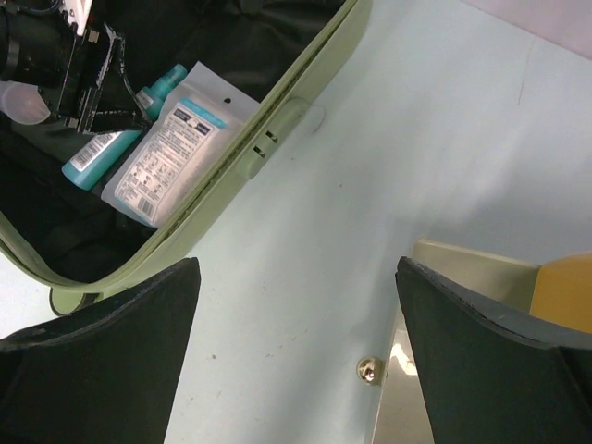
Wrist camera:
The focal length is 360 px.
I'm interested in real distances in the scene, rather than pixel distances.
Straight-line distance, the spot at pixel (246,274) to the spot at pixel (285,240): 2.1 inches.
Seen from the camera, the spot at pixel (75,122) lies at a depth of 12.6 inches.
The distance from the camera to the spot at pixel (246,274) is 14.6 inches.
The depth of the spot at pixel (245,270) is 14.7 inches.
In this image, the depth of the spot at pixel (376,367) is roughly 11.1 inches.
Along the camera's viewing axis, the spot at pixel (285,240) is 14.5 inches out.
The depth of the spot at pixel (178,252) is 13.0 inches.
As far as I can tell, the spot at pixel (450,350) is 3.8 inches from the camera.
